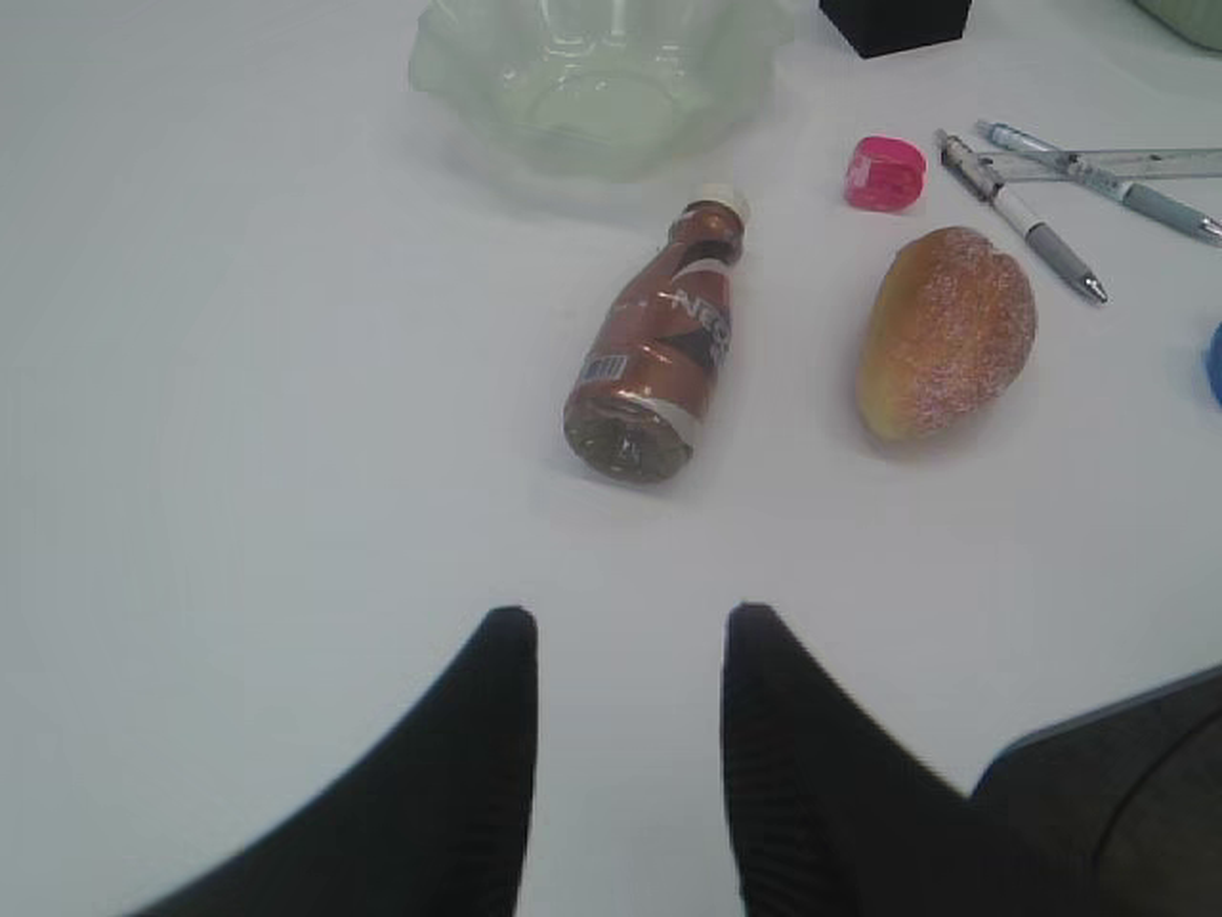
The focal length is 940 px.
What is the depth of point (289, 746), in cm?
35.7
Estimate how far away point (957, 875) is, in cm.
6.5
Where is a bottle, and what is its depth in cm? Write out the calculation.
Position in the image: (659, 356)
Edges: (605, 316), (724, 357)
Size in the image = sqrt((724 - 605)**2 + (357 - 316)**2) = 126 px
Real size ~ 5.6 cm
Distance = focal length * real size / size in the image = 940 * 5.6 / 126 = 41.8 cm
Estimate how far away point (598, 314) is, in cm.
48.7
